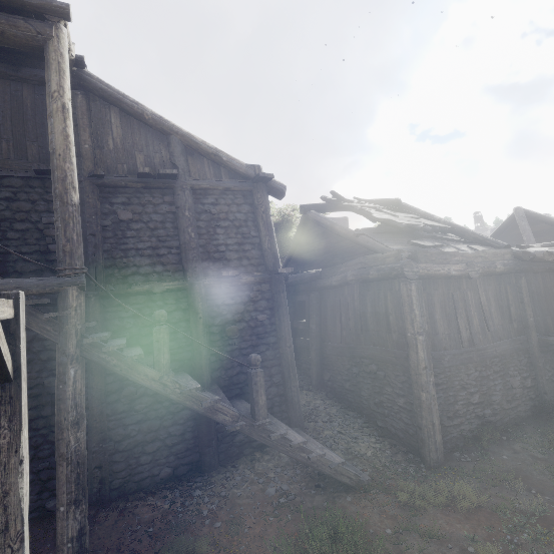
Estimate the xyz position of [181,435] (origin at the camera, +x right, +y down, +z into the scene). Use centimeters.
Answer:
(-239, 391, 813)

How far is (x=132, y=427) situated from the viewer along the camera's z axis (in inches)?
301

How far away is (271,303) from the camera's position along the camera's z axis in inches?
379

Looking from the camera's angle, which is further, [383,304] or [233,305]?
[383,304]

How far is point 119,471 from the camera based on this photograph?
7451 millimetres

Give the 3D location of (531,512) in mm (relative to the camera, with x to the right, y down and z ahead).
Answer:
(4937, 4552, 6691)

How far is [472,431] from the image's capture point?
9279 millimetres

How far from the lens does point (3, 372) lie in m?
3.11

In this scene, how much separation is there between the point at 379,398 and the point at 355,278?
3757mm

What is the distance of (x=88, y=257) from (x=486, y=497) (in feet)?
33.6

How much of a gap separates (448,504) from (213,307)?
6.76m

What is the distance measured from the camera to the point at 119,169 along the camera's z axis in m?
8.27

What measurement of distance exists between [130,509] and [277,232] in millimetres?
16204

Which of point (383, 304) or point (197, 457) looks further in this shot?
point (383, 304)

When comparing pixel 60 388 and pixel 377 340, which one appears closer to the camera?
pixel 60 388

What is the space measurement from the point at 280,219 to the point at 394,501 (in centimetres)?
1413

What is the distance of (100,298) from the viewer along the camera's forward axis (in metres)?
7.65

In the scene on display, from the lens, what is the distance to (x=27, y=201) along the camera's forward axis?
23.9 feet

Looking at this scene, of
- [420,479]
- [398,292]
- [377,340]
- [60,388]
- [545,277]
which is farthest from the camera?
[545,277]

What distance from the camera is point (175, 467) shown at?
7981 mm

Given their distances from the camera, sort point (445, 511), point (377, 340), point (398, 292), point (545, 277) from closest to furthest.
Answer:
point (445, 511)
point (398, 292)
point (377, 340)
point (545, 277)

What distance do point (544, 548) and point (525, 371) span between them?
235 inches

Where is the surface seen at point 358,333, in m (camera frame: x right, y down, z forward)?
(2.64, 1.80, 10.74)
